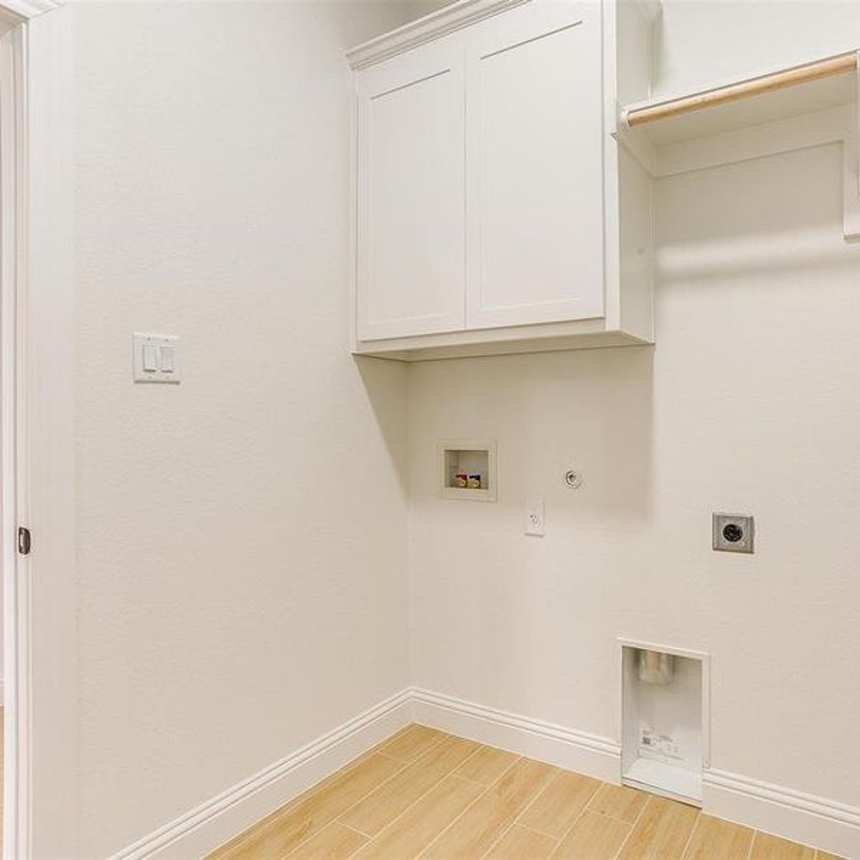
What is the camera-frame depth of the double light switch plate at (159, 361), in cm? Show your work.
Edges: (156, 333), (156, 383)
Real span across the view ≈ 12.3 cm
Span in pixels = 383 - 333 = 50 px
Focal length ≈ 640 px
Depth = focal length × real span / span in pixels = 640 × 12.3 / 50 = 157.4 cm
